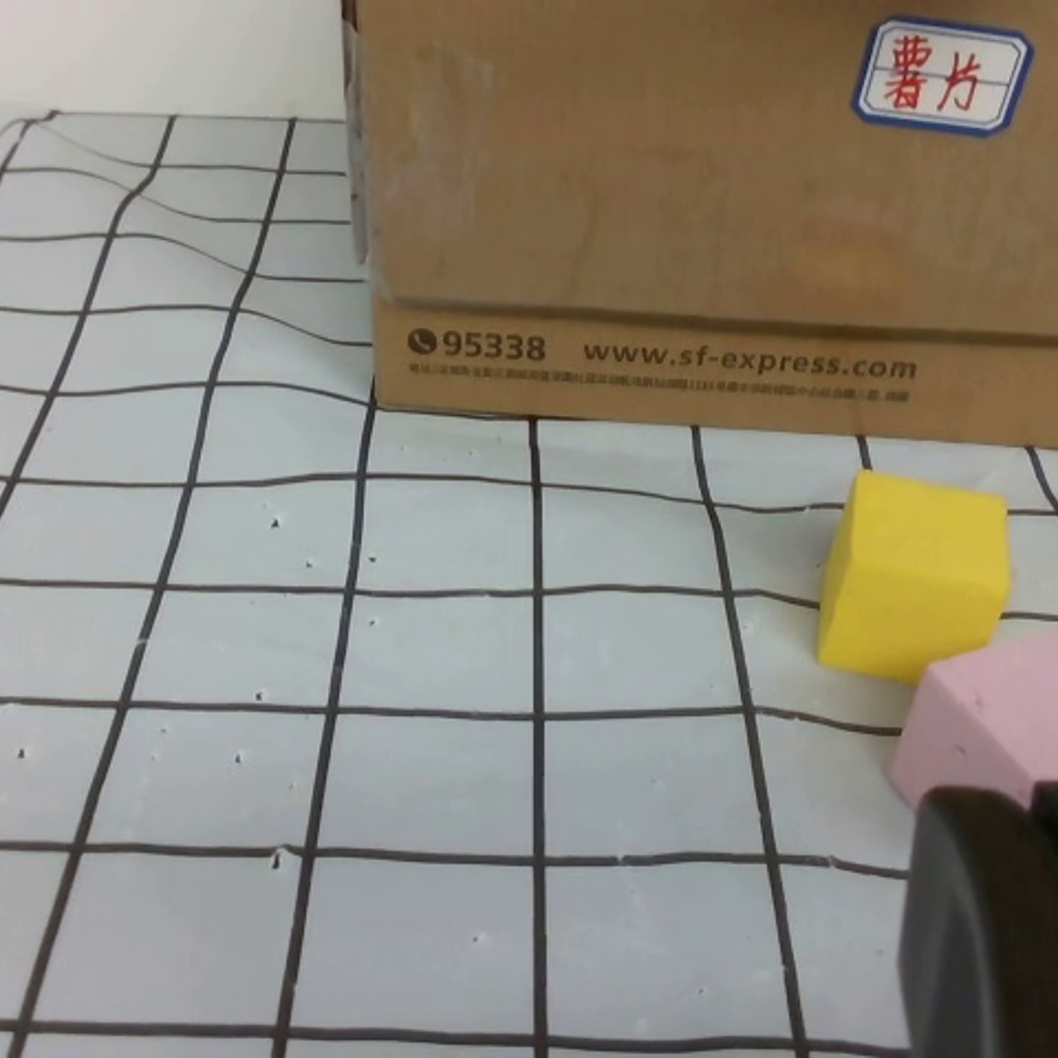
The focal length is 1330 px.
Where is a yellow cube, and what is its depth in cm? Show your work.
Position in the image: (915, 594)
Edge pixels: (899, 678), (936, 485)
Apparent span = √((936 - 899)² + (678 - 485)²) = 197 px
Real span ≈ 4.7 cm
Depth = focal length × real span / apparent span = 1330 × 4.7 / 197 = 31.7 cm
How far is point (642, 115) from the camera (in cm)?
33.2
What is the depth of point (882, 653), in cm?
32.0
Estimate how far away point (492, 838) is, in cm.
29.0
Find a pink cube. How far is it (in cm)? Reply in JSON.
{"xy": [1019, 715], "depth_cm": 27.1}
